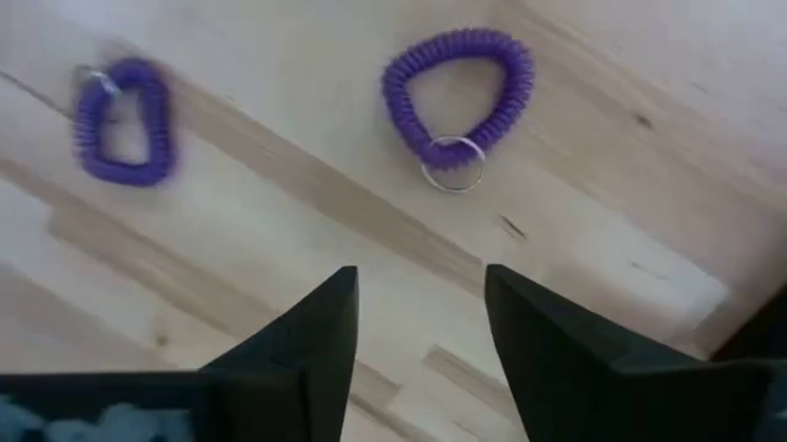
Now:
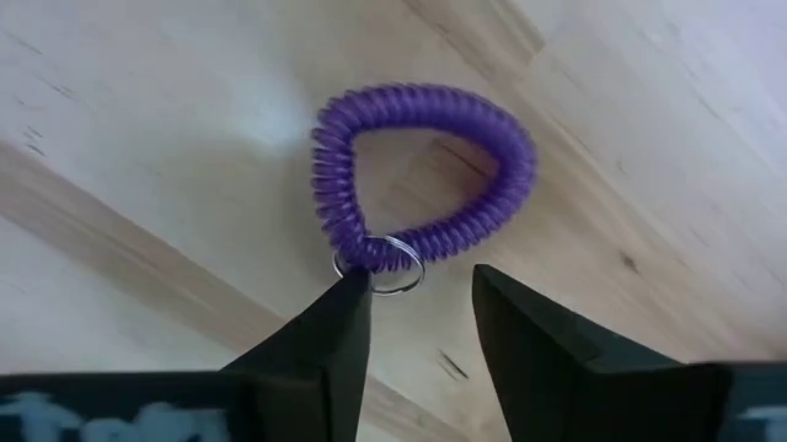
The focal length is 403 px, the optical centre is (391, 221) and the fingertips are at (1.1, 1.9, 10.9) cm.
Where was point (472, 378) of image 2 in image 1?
[529, 236]
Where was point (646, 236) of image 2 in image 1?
[654, 97]
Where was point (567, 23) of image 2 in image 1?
out of view
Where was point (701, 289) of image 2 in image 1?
[717, 136]
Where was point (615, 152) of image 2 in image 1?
[610, 33]
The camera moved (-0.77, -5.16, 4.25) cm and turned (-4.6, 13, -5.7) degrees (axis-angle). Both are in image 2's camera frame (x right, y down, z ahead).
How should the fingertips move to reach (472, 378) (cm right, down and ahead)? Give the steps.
In image 1: (529, 236)
Lens distortion: small
With the camera's turn undone = (529, 236) rotated by (4.6, -13, 5.7) degrees = (432, 212)
Disparity in y = 212 - 378 = -166 px
Pixels from centre = 212 - 221 = -9 px
Depth = (focal length * move down - pixels from centre * move ahead) / disparity = (403 * (-5.16) - (-9) * 4.25) / (-166) = (-2079.48 - (-38.25)) / (-166) = -2041.23 / (-166) = 12.3 cm
Right of the camera = (x - centre x) * depth / focal length = (472 - 391) * 12.3 / 403 = 2.5 cm
Down from the camera = (y - centre y) * depth / focal length = (378 - 221) * 12.3 / 403 = 4.8 cm
From the fingertips = (right, down, depth) - fingertips = (2.5, 4.8, 12.3) - (1.1, 1.9, 10.9) = (1.4, 2.9, 1.4) cm
Would closing now pinch that exact spot? no
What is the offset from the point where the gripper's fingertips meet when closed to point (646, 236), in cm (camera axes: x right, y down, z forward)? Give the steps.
In image 1: (654, 97)
Lens distortion: small
With the camera's turn undone = (654, 97) rotated by (4.6, -13, 5.7) degrees = (554, 97)
Disparity in y = 97 - 236 = -139 px
Pixels from centre = 97 - 221 = -124 px
Depth = (focal length * move down - pixels from centre * move ahead) / disparity = (403 * (-5.16) - (-124) * 4.25) / (-139) = (-2079.48 - (-527)) / (-139) = -1552.48 / (-139) = 11.2 cm
Right of the camera = (x - centre x) * depth / focal length = (646 - 391) * 11.2 / 403 = 7.1 cm
Down from the camera = (y - centre y) * depth / focal length = (236 - 221) * 11.2 / 403 = 0.4 cm
From the fingertips = (right, down, depth) - fingertips = (7.1, 0.4, 11.2) - (1.1, 1.9, 10.9) = (6.0, -1.5, 0.3) cm
Would closing now pinch that exact spot? no
